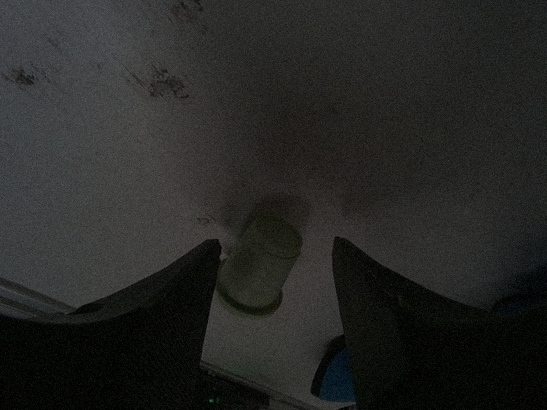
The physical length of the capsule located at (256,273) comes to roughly 47mm.
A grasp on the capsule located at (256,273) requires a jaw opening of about 28mm.
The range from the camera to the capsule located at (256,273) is 144mm.
